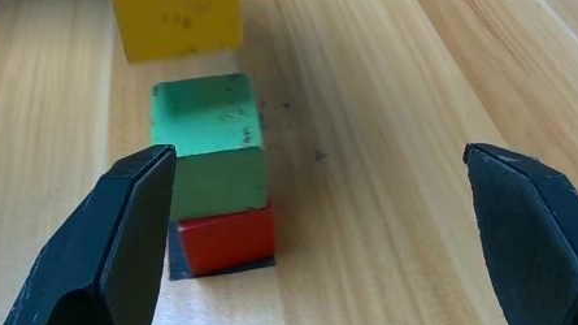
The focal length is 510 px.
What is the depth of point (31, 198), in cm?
26.2
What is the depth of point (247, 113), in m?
0.198
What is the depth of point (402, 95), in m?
0.311
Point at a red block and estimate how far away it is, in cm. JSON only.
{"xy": [224, 241], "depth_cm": 22.2}
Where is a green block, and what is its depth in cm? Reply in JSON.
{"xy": [203, 116], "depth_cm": 19.8}
